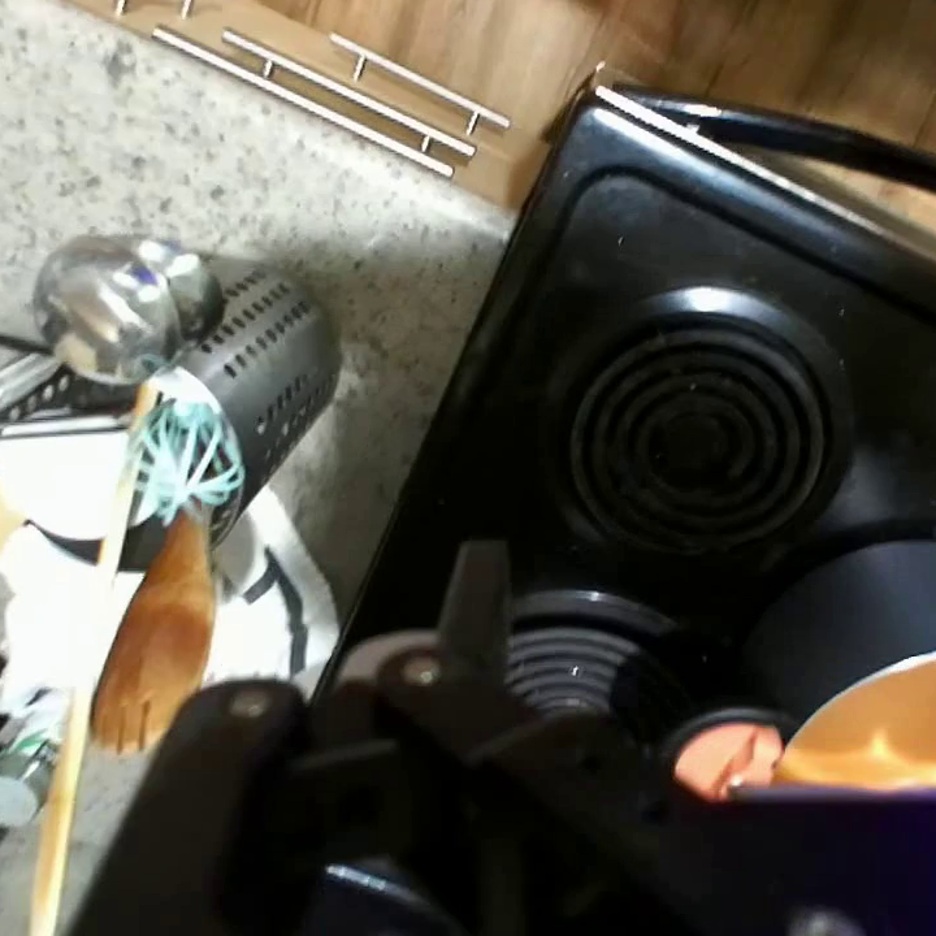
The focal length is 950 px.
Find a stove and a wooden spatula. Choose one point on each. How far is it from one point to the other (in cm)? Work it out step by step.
Stove: at (768, 388), depth ≈ 55.7 cm
Wooden spatula: at (163, 641), depth ≈ 40.6 cm
Difference in the image plane ≈ 31.2 cm
Depth difference = 55.7 - 40.6 = 15.1 cm
Straight-line distance = √(difference in the image plane² + depth difference²) = √(31.2² + 15.1²) = 34.7 cm
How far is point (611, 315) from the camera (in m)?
0.55
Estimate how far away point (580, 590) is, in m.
0.62
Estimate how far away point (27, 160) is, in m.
0.56
